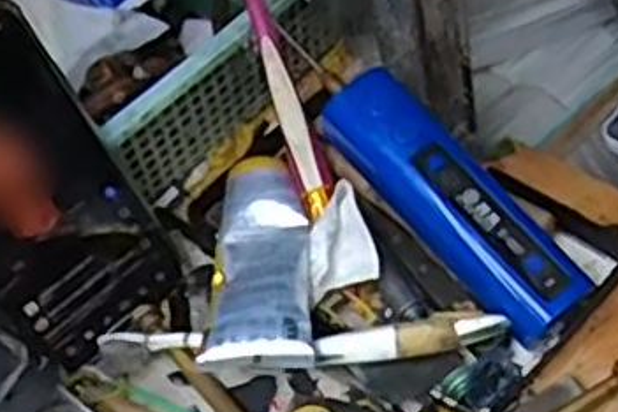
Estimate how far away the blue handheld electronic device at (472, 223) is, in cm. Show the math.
Edges: (341, 87), (563, 318)
Physical size ~ 13.2 cm
Apparent size = sqrt((563 - 341)**2 + (318 - 87)**2) = 320 px
Focal length ~ 1050 px
Distance from the camera = focal length * physical size / apparent size = 1050 * 13.2 / 320 = 43.3 cm
